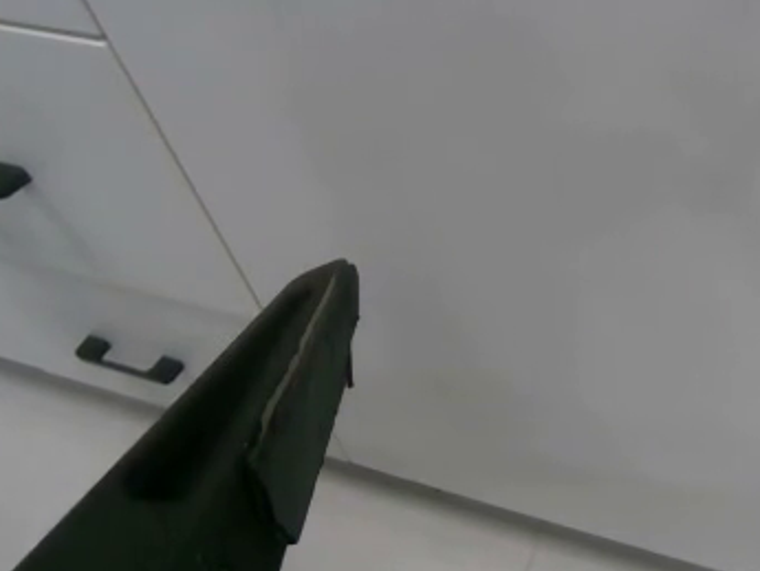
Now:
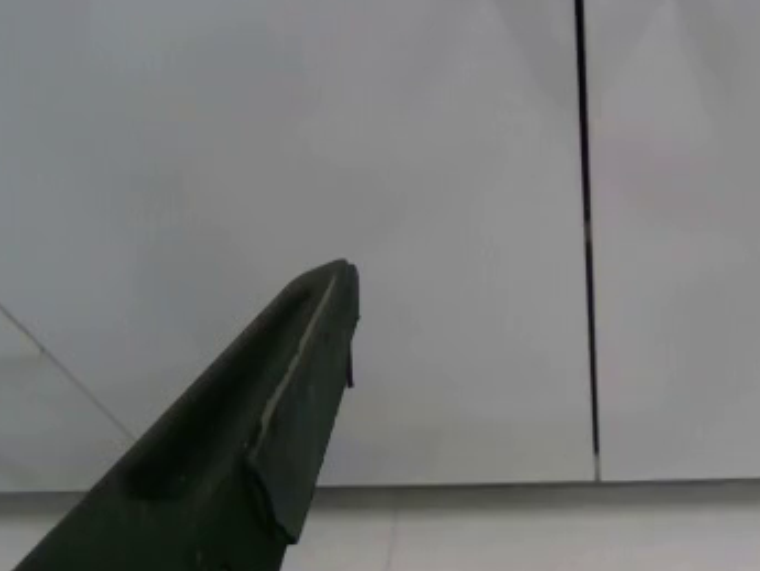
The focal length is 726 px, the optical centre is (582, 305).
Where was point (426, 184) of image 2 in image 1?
[695, 278]
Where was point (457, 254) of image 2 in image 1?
[699, 349]
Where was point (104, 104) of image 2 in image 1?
[398, 130]
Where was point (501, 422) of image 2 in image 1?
[677, 503]
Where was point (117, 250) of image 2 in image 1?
[362, 254]
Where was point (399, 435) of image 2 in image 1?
[568, 482]
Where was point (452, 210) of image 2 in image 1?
[713, 309]
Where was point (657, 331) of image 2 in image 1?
out of view
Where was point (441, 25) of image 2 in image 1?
out of view
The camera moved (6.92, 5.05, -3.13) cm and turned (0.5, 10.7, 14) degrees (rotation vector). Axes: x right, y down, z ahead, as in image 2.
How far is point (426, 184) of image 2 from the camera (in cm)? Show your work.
In image 1: (695, 278)
Lens distortion: small
Corrected for the turn = (695, 278) rotated by (-0.5, -10.7, -14) degrees = (551, 275)
Disparity in x = 551 - 426 = 125 px
Pixels from centre = 551 - 582 = -31 px
Depth = (focal length * move right - pixels from centre * move ahead) / disparity = (726 * 6.92 - (-31) * (-3.13)) / 125 = (5023.92 - 97.03) / 125 = 4926.89 / 125 = 39.4 cm
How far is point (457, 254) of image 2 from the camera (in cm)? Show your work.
In image 1: (699, 349)
Lens distortion: small
Corrected for the turn = (699, 349) rotated by (-0.5, -10.7, -14) degrees = (572, 342)
Disparity in x = 572 - 457 = 115 px
Pixels from centre = 572 - 582 = -10 px
Depth = (focal length * move right - pixels from centre * move ahead) / disparity = (726 * 6.92 - (-10) * (-3.13)) / 115 = (5023.92 - 31.3) / 115 = 4992.62 / 115 = 43.4 cm
